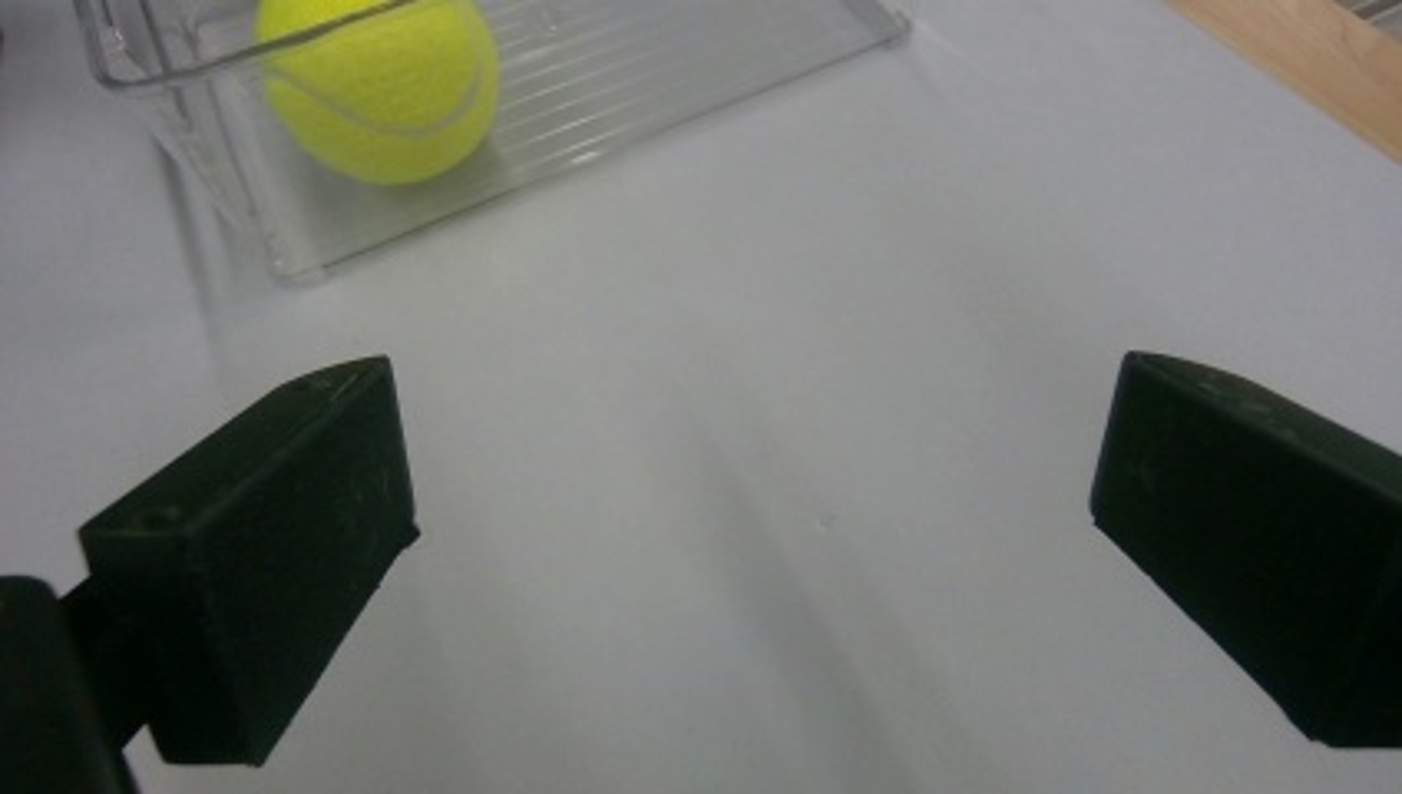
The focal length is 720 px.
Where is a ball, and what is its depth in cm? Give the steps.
Location: (378, 87)
Edges: (266, 92), (497, 92)
Apparent size = 497 − 266 = 231 px
True size ≈ 6.2 cm
Distance = focal length × true size ÷ apparent size = 720 × 6.2 ÷ 231 = 19.3 cm
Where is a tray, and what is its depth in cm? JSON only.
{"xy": [662, 64], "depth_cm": 27.9}
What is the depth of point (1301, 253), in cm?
23.6
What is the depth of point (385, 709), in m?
0.172
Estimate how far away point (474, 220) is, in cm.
24.3
